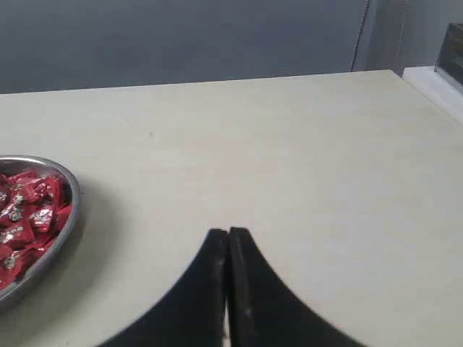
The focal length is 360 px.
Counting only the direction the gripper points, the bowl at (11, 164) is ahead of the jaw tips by 0.29 m.
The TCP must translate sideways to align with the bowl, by 0.25 m to the left.
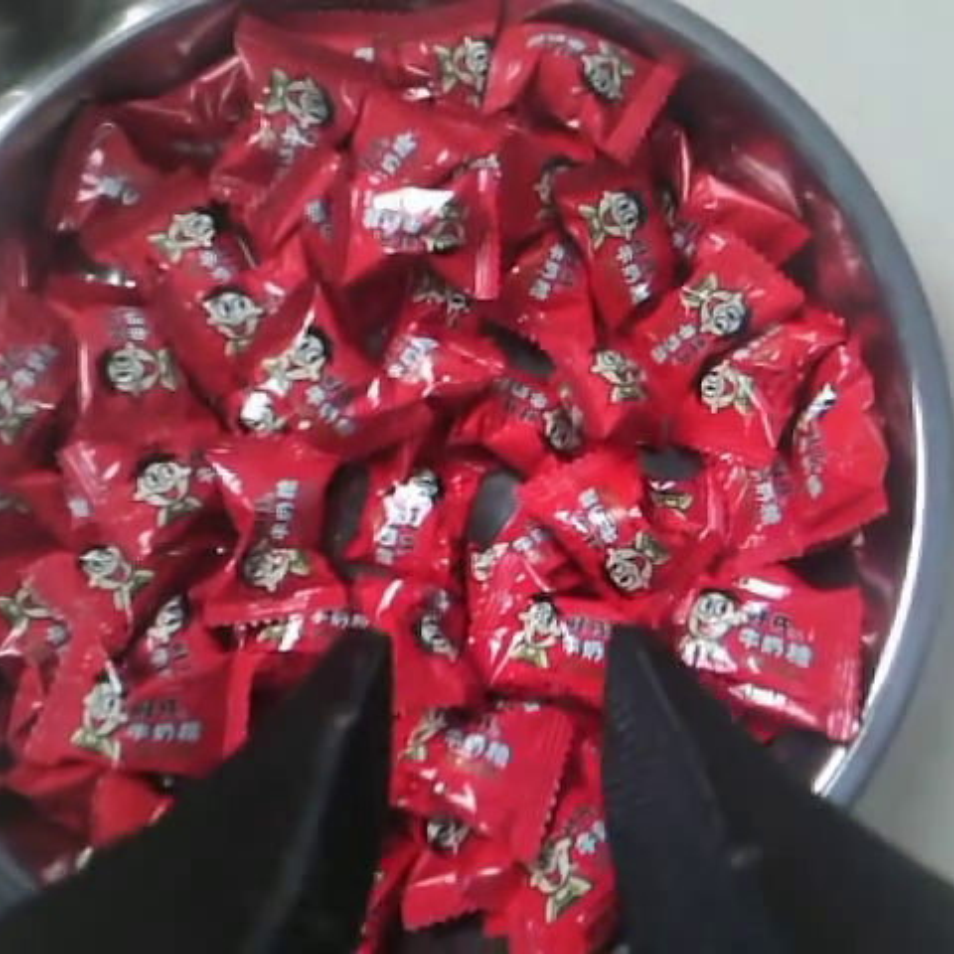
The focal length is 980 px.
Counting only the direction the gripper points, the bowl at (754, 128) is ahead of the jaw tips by 0.13 m.
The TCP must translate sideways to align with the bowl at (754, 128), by 0.06 m to the right.
